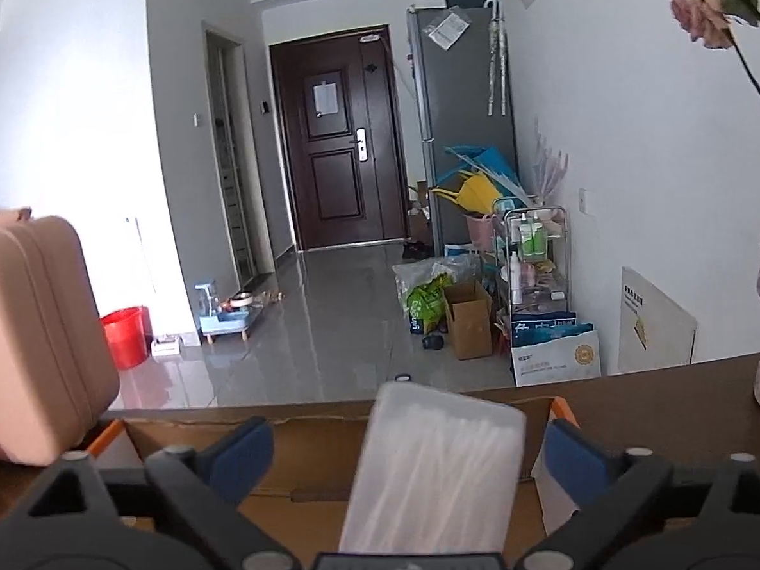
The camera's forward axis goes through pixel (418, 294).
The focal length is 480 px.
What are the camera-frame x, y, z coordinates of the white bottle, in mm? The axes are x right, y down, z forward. (403, -189, 1848)
